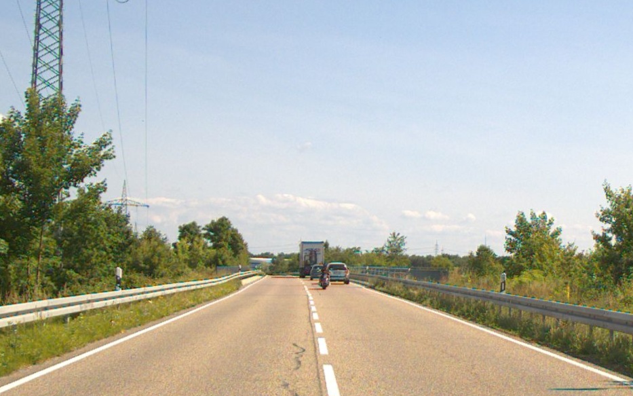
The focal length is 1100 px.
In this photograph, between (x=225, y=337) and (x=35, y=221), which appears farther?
(x=35, y=221)

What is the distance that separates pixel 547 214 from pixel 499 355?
42294mm

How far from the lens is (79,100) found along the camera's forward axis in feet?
142

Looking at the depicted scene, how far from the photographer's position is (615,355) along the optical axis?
1610 cm

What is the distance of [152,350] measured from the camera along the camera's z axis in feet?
62.4

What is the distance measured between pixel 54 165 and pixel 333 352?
25.0m

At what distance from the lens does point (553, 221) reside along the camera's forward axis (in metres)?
59.1

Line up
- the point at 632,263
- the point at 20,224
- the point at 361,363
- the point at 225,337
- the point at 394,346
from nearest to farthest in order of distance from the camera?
the point at 361,363 → the point at 394,346 → the point at 225,337 → the point at 632,263 → the point at 20,224

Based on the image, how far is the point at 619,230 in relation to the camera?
128 feet

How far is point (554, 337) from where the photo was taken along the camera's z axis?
20.3 m

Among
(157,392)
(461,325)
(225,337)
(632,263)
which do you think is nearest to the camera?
(157,392)

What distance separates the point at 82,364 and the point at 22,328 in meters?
2.14

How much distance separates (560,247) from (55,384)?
47359mm

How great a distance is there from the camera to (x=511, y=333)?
76.8 feet

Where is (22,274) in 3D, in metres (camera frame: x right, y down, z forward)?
(-12.84, 3.26, 49.76)

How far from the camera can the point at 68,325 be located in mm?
20807

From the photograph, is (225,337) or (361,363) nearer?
(361,363)

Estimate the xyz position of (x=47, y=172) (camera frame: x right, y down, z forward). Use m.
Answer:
(-9.64, -0.84, 40.92)

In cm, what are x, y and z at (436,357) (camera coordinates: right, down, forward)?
(196, 248, 1775)

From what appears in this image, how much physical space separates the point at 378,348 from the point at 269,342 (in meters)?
2.59

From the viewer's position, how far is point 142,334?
23.6m

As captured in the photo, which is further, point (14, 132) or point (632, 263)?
point (14, 132)

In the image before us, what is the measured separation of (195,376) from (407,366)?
3.32 meters
